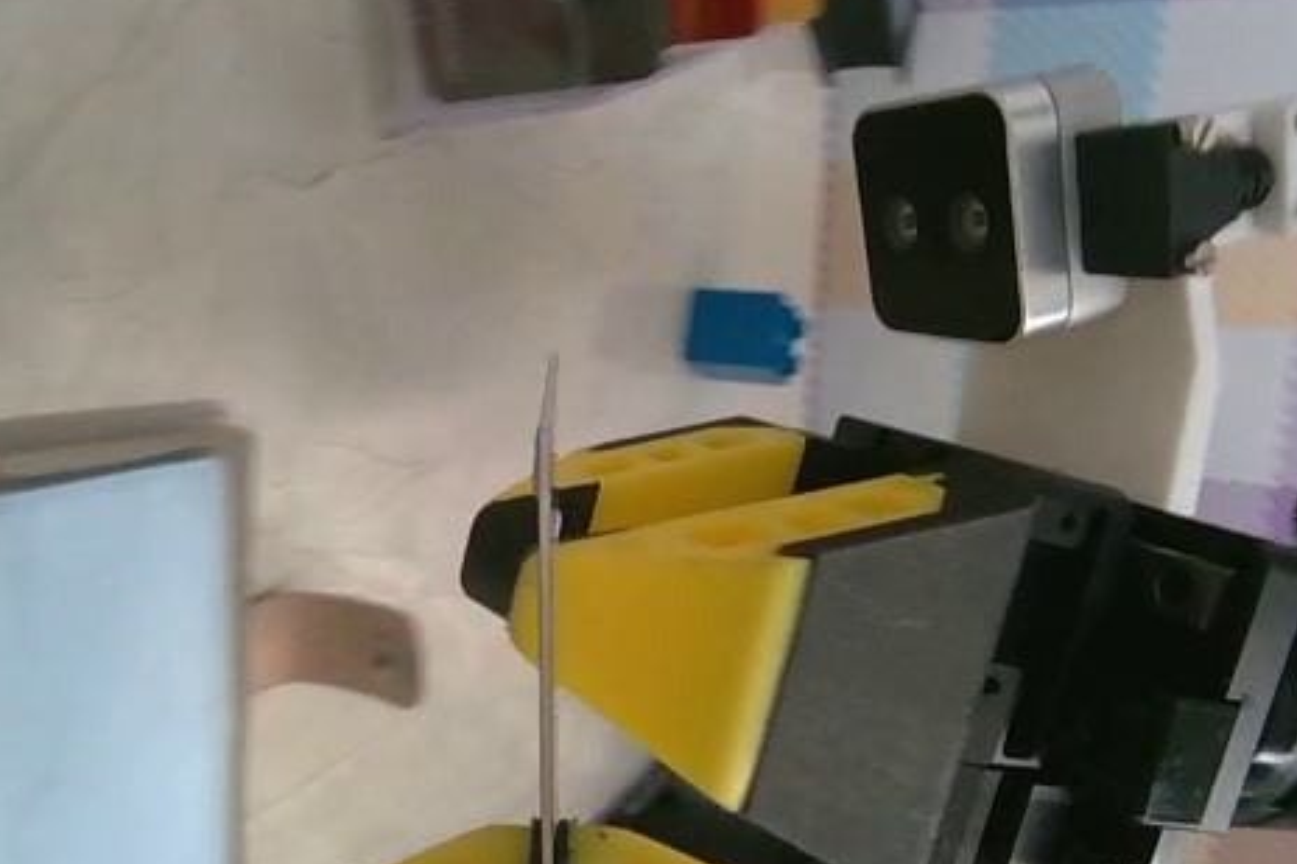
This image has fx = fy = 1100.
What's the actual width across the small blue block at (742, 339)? Probably around 1.8 inches.
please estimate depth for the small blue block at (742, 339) 17.6 inches or so.
